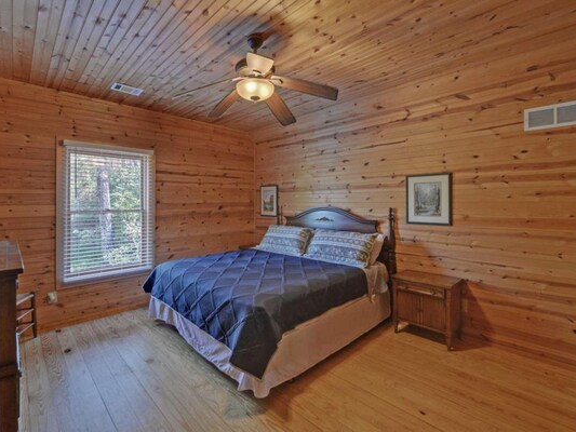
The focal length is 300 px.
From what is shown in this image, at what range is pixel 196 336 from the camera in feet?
8.65

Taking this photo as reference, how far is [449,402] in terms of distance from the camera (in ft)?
7.03

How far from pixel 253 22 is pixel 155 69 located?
49.9 inches

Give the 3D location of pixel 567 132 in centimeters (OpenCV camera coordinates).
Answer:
(231, -70, 258)

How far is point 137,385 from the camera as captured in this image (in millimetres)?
2255

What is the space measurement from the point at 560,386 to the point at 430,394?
103cm

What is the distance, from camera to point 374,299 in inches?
129

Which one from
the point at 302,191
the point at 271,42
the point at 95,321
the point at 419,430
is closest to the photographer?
the point at 419,430

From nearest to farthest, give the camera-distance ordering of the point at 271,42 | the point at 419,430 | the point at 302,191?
the point at 419,430, the point at 271,42, the point at 302,191

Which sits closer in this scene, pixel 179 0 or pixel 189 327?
pixel 179 0

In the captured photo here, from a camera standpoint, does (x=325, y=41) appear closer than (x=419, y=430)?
No

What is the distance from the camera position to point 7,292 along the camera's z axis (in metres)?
1.12

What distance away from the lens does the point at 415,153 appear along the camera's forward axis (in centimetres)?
342

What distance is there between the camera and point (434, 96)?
324 cm

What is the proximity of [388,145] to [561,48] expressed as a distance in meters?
1.59

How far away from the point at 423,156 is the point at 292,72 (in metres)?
1.69

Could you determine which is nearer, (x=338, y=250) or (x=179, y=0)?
(x=179, y=0)

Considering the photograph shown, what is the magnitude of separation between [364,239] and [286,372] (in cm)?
177

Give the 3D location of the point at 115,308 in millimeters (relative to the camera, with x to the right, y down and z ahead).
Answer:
(-2225, 1184, 3705)

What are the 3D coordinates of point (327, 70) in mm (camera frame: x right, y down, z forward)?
(388, -1441, 2961)

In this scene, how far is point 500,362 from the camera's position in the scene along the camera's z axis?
2668 millimetres

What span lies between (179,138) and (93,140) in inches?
45.0

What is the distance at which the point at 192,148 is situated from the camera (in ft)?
14.7
